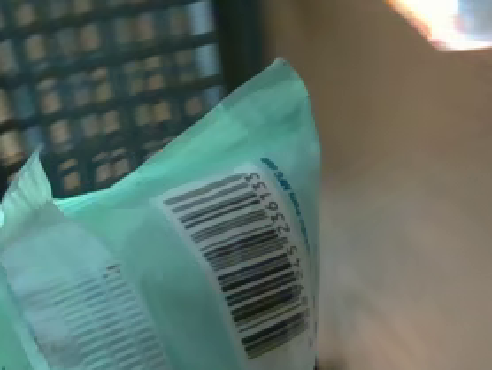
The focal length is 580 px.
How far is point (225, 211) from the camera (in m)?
0.074
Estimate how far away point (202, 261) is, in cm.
7.1
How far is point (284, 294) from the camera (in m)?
0.073
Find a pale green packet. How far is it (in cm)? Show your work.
Pixel: (158, 271)
Edges: (6, 308), (316, 312)
Apparent size = √((316 - 6)² + (312 - 308)²) = 310 px
Real size ≈ 3.9 cm
Distance = focal length × real size / apparent size = 580 × 3.9 / 310 = 7.3 cm
